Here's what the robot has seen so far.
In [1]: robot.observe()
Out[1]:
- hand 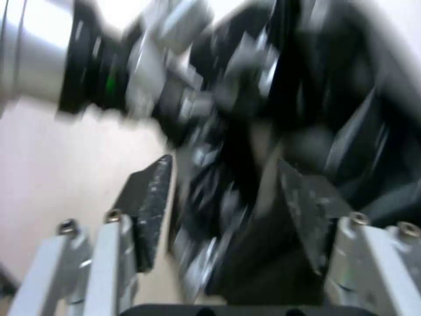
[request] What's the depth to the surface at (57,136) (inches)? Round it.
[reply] 20
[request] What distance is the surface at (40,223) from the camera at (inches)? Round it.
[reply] 24
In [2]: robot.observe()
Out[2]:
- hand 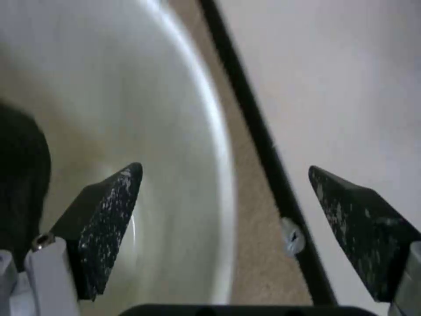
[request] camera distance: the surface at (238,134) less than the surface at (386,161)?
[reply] No.
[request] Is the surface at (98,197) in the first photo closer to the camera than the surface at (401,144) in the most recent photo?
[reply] No.
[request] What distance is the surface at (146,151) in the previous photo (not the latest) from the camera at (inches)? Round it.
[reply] 15
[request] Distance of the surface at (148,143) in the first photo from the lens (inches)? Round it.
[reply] 15
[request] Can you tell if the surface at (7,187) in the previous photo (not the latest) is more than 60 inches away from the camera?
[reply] No.
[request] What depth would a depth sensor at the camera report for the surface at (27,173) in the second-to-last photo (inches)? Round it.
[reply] 24
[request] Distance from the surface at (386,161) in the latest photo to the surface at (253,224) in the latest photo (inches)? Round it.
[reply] 9
